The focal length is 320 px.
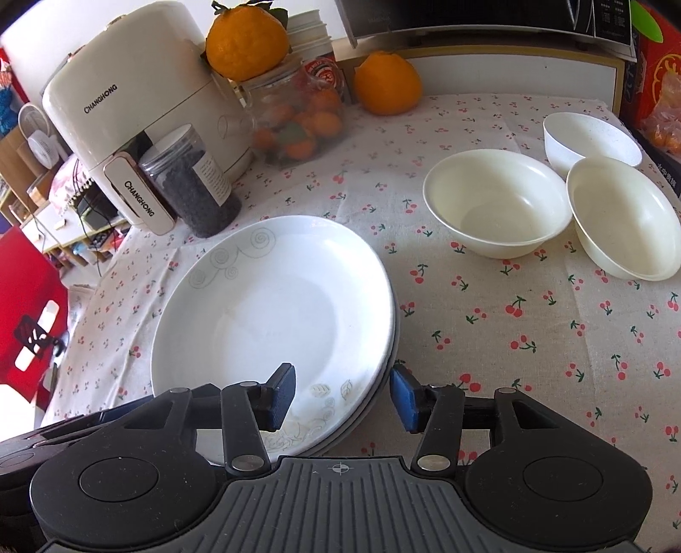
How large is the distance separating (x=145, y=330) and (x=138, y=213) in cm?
13.7

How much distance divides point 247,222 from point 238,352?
18.1 centimetres

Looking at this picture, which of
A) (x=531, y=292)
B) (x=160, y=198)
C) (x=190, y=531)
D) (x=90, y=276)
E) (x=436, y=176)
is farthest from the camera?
(x=90, y=276)

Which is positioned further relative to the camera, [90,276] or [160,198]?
[90,276]

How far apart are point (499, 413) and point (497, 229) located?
0.204 metres

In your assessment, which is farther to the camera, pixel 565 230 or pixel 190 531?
pixel 565 230

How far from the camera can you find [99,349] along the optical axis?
30.3 cm

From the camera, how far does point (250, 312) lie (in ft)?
0.687

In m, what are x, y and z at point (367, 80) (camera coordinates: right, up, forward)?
(0.034, 0.290, 0.361)

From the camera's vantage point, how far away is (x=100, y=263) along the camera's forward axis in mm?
1086

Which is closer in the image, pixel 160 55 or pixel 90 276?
pixel 160 55

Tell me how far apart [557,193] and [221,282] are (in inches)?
10.27

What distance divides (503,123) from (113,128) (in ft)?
1.579

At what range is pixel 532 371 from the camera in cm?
16.8

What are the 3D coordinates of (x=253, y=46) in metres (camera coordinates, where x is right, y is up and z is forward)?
(-0.094, 0.262, 0.253)

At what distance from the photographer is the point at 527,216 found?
9.25 inches

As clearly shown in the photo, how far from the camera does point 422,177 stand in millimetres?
297

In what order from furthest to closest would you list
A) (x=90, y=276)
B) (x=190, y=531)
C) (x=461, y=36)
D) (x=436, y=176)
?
(x=90, y=276)
(x=461, y=36)
(x=436, y=176)
(x=190, y=531)

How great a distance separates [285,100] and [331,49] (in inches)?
5.62

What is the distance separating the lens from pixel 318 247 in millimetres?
203

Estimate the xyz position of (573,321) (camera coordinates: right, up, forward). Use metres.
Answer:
(0.158, -0.019, 0.175)

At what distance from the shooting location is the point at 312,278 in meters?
0.203

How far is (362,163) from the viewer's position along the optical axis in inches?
13.30
